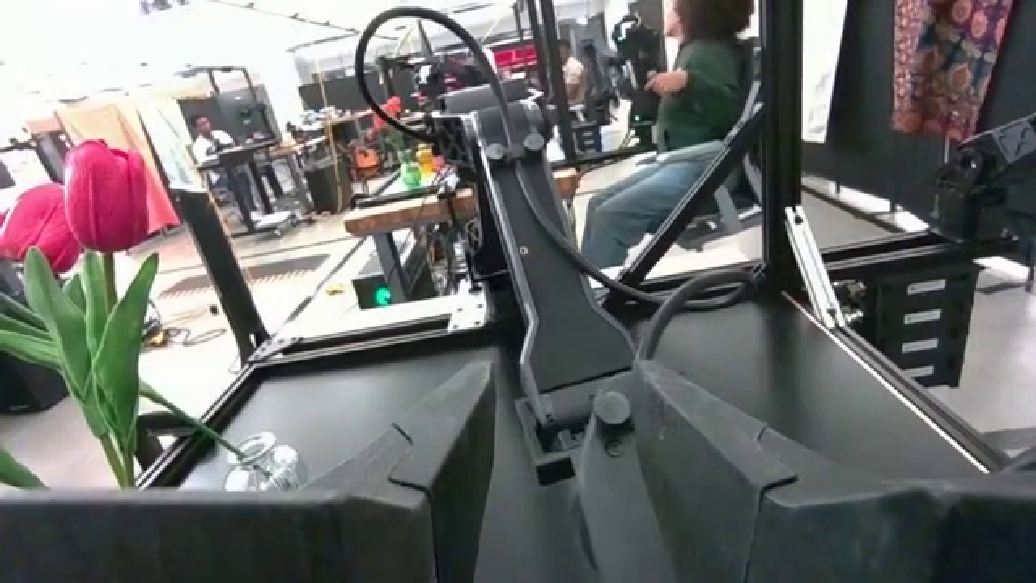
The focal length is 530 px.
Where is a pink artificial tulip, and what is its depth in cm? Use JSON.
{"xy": [106, 178], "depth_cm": 21.3}
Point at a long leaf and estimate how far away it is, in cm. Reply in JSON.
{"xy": [117, 374], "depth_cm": 24.2}
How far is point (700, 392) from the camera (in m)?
0.09
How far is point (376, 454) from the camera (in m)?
0.07
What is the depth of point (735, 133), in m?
0.61
